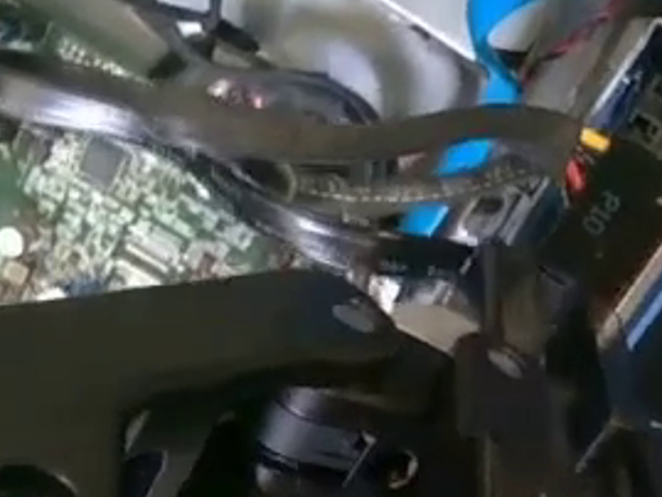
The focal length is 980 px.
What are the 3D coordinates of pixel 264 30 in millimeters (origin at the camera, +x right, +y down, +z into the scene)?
(-18, -64, 304)

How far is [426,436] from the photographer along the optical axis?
108 mm

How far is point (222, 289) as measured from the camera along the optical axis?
108 mm

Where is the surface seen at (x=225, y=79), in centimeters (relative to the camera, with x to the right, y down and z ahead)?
(-2.9, -4.8, 29.7)

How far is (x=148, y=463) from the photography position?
93 millimetres

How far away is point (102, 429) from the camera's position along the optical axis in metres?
0.08

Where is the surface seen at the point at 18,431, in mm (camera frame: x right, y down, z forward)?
(-24, 14, 79)

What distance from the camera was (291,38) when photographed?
0.995 ft

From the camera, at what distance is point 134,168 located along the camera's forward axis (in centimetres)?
31.5

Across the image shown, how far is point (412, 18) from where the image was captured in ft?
0.68

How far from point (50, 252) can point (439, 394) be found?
0.24 meters

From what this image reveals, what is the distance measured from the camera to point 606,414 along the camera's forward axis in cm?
12.3

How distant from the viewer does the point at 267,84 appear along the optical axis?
29.2 centimetres
